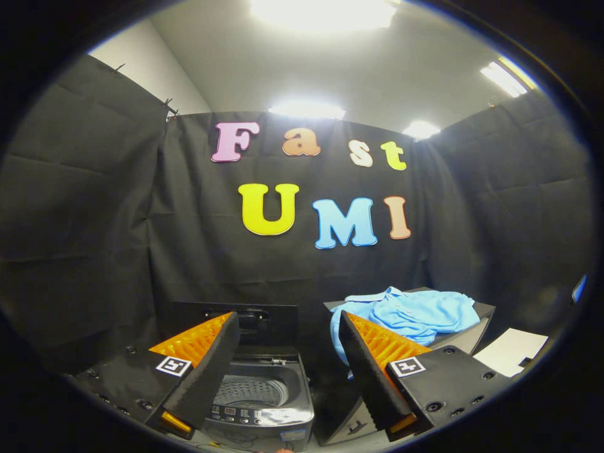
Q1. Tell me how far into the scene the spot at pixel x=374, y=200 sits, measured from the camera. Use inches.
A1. ~46.7 inches.

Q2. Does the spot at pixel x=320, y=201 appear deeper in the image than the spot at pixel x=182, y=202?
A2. Yes.

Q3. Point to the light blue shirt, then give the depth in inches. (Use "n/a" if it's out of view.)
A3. x=408, y=313, 13.1 inches

